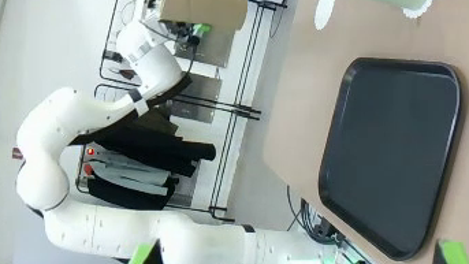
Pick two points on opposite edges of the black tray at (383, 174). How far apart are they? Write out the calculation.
True size ~ 26.5 cm
Edge pixels: (367, 238), (411, 61)
Apparent size = sqrt((411 - 367)**2 + (238 - 61)**2) = 182 px
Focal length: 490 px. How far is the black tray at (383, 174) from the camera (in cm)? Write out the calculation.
Distance from the camera = focal length * true size / apparent size = 490 * 26.5 / 182 = 71.3 cm
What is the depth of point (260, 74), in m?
4.728
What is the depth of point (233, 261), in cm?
106.2
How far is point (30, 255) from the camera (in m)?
4.026
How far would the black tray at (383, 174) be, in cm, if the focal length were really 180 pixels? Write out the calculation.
Distance from the camera = focal length * true size / apparent size = 180 * 26.5 / 182 = 26.2 cm
